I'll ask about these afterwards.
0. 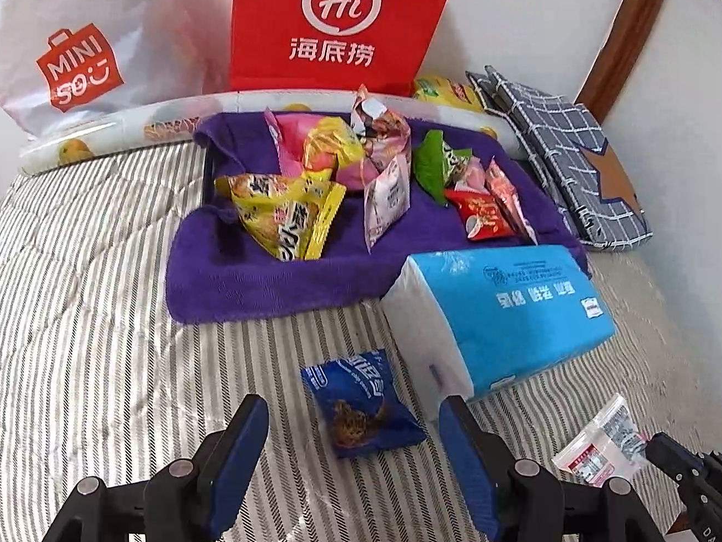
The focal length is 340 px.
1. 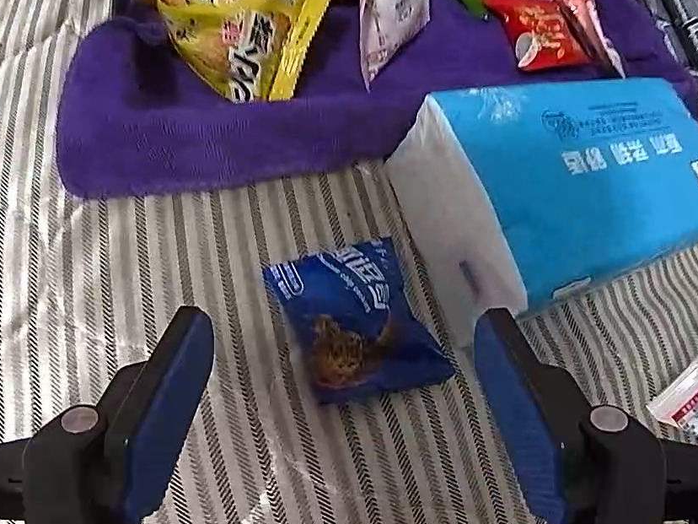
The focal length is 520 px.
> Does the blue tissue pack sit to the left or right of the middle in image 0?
Right
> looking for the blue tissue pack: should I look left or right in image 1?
Right
